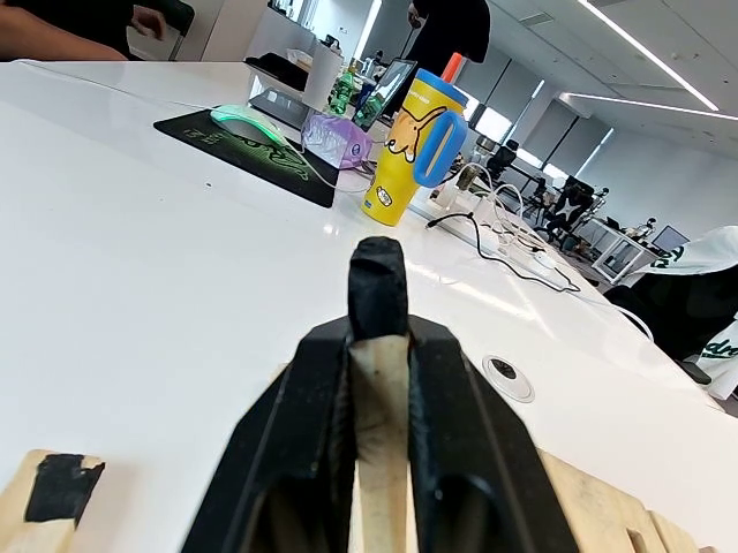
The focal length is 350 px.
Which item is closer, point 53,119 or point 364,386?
point 364,386

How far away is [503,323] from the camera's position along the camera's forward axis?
0.460 metres

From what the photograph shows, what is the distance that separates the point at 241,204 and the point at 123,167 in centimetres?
10.7

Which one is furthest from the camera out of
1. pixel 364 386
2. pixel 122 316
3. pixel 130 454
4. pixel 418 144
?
pixel 418 144

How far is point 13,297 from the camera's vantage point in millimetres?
180

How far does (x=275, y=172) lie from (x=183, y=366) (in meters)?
0.393

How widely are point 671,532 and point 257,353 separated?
0.314 metres

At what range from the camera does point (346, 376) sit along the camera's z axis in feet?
0.238

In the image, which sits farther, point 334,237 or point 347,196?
point 347,196

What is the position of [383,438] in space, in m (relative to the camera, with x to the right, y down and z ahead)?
(0.002, 0.031, 0.079)

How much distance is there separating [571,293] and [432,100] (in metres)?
0.526

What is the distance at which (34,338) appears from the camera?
170 millimetres

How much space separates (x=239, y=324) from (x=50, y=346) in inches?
3.76

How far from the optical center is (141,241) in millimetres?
261

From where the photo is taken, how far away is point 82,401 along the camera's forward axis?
158 millimetres

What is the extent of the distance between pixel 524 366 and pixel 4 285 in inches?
16.63

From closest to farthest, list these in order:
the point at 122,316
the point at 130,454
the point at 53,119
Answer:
the point at 130,454
the point at 122,316
the point at 53,119

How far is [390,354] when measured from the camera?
7.6cm

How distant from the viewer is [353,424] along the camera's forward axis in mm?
77

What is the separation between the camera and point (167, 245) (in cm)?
27.1

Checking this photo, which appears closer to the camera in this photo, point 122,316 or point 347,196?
point 122,316

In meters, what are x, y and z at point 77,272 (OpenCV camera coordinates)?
(-0.181, -0.018, 0.212)

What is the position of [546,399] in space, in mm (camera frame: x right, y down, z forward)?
(170, 98, 353)
